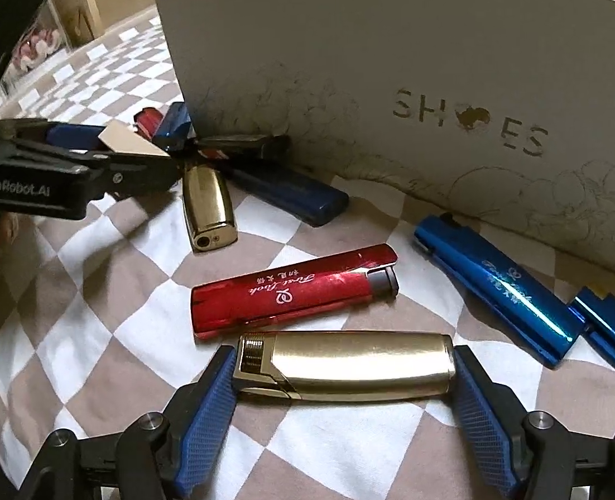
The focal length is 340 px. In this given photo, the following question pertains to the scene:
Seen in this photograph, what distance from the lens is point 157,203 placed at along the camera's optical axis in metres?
0.18

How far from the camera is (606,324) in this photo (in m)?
0.09

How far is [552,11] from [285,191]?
0.14 metres

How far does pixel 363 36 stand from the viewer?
0.11 meters

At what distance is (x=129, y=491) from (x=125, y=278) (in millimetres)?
109

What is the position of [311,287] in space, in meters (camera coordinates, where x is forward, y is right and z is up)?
(0.121, 0.001, -0.013)

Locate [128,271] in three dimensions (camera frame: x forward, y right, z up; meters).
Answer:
(0.146, -0.084, -0.009)

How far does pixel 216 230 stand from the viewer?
0.490 ft

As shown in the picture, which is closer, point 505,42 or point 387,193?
point 505,42

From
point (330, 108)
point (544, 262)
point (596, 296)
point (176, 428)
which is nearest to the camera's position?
point (176, 428)

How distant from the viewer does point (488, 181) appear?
5.12 inches

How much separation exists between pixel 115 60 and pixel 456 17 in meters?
0.50

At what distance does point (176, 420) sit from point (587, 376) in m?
0.13

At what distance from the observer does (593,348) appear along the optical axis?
9.2 cm

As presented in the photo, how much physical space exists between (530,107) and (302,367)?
11.9cm

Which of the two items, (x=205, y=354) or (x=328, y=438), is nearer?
(x=328, y=438)

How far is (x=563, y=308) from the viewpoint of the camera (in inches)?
3.89

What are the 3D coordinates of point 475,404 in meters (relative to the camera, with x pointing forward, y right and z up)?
(0.078, 0.045, -0.042)

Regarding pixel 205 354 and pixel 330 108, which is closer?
pixel 205 354

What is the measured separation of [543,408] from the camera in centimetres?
8.3

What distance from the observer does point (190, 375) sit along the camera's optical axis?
110mm

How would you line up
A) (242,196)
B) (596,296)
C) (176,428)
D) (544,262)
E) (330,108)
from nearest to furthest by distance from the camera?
(176,428) → (596,296) → (544,262) → (330,108) → (242,196)

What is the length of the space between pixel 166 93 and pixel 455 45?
0.27 metres
